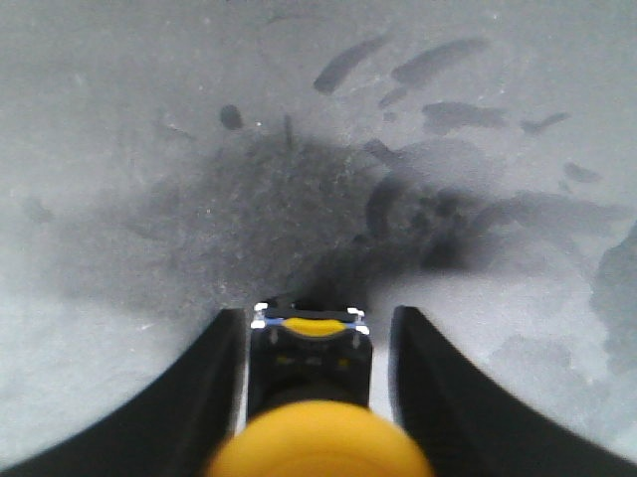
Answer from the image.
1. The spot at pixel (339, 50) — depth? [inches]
5.7
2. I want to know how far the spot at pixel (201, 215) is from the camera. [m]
0.145
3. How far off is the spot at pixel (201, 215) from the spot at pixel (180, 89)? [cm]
3.6
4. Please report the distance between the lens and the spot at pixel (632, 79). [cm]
14.9
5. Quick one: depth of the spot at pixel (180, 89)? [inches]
5.6
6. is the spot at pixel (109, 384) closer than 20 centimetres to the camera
Yes
